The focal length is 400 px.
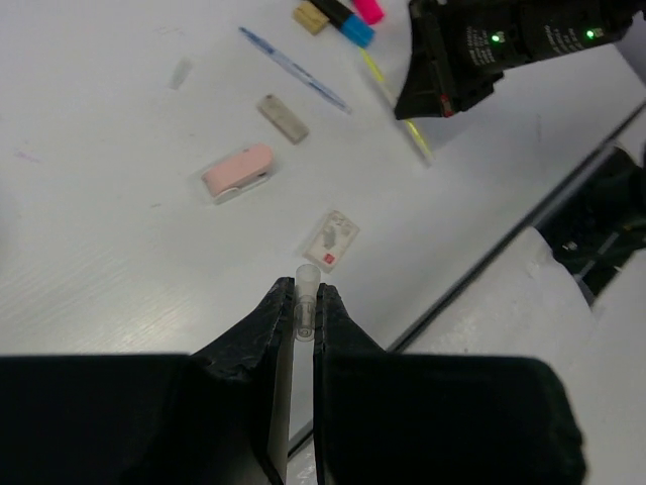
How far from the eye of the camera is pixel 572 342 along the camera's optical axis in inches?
17.81

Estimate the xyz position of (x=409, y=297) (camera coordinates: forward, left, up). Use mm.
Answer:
(407, -88, -53)

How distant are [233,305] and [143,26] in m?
0.289

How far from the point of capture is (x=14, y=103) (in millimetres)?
342

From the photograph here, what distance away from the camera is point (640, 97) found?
57.9 centimetres

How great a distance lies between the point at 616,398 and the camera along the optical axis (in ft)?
1.492

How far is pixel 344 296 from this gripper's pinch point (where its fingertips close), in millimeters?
242

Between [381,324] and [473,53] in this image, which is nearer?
[473,53]

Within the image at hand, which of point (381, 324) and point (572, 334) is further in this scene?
point (572, 334)

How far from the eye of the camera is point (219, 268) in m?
0.361

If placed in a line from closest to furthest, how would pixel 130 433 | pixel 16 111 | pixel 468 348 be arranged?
pixel 130 433
pixel 16 111
pixel 468 348

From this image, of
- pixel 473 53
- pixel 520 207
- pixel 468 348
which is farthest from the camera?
pixel 520 207

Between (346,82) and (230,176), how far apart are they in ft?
0.611

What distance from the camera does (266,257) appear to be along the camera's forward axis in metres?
0.375

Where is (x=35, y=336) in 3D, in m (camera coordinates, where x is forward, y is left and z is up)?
(0.310, 0.228, -0.072)

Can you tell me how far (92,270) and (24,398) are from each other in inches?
13.58

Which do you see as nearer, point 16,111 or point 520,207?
point 16,111

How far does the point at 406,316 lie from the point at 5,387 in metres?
0.390

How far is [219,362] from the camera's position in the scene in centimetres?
7.4

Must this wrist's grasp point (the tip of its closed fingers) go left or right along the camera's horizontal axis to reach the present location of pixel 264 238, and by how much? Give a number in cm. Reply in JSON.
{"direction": "left", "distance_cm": 4.9}

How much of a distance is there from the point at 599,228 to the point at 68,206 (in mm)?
575

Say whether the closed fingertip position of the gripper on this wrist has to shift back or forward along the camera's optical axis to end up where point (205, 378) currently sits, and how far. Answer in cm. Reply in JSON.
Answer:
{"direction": "back", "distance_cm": 10.9}

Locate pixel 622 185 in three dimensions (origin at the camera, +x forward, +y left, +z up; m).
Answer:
(0.447, -0.342, 0.069)

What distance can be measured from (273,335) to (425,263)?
35.0 cm

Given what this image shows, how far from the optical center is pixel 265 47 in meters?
0.418

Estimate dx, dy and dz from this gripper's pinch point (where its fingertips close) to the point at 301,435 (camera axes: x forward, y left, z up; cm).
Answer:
(-9.1, -0.3, -1.1)

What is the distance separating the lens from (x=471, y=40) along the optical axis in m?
0.302
